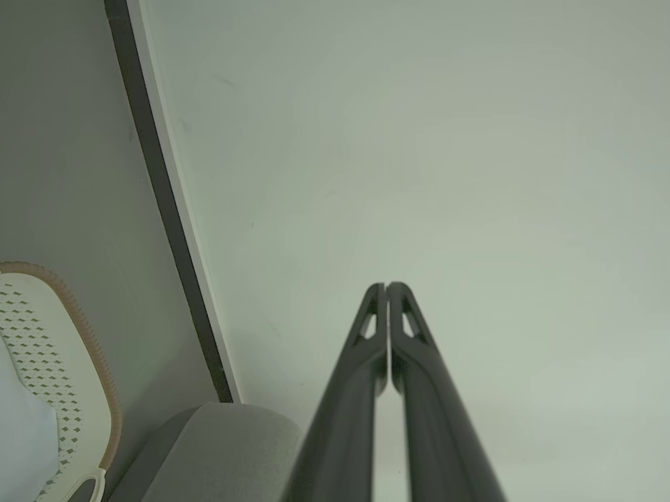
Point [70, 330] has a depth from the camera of 42.2 cm.
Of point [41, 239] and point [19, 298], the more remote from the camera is point [41, 239].
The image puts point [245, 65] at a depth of 63.6 cm.
